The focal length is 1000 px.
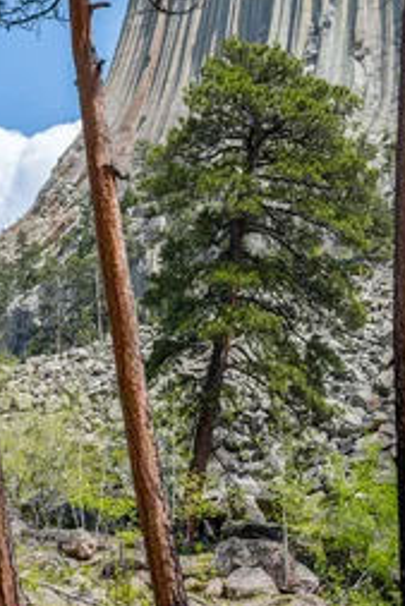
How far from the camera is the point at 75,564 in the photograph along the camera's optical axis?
21507 mm

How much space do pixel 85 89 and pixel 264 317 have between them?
10251mm

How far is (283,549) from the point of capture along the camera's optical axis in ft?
70.5

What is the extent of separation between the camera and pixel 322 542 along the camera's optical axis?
72.6ft

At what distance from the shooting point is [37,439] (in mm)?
31910

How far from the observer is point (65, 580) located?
60.0 feet

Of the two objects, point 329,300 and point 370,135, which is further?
point 370,135

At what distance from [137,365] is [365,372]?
102 ft

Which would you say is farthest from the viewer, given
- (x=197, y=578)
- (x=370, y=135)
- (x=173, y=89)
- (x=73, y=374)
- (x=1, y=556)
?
(x=173, y=89)

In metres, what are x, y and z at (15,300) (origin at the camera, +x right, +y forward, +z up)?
(-11.71, 64.26, 0.22)

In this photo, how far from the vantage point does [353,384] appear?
38586mm

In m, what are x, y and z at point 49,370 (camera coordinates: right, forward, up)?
(-6.90, 46.31, -3.00)

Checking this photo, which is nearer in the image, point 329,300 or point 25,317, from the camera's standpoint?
point 329,300

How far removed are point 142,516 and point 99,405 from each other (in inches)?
1143

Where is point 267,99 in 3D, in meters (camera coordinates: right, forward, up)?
(1.31, 19.86, 4.11)

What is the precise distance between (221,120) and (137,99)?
60.7m

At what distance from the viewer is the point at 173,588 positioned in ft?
30.9

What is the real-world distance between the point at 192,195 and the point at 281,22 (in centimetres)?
5450

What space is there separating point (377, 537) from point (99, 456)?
11.9m

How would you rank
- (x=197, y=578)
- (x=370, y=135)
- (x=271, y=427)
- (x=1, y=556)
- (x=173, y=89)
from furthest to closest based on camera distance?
(x=173, y=89) > (x=370, y=135) > (x=271, y=427) > (x=197, y=578) > (x=1, y=556)

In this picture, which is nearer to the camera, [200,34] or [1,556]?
[1,556]

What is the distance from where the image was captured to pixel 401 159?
9.08 metres

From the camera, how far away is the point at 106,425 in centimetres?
3180
